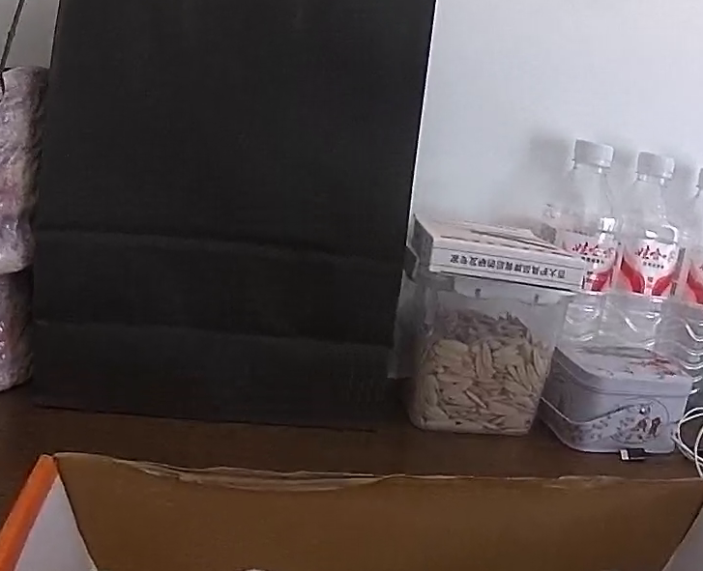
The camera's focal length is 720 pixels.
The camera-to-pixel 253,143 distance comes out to 46.8 centimetres.
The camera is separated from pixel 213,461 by 44.7 centimetres.
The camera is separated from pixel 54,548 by 25.8 centimetres.
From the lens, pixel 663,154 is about 60.8 centimetres away.
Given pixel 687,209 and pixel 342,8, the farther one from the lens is pixel 687,209.
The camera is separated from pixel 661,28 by 57.9 centimetres.
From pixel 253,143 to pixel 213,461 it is 20.8 centimetres.
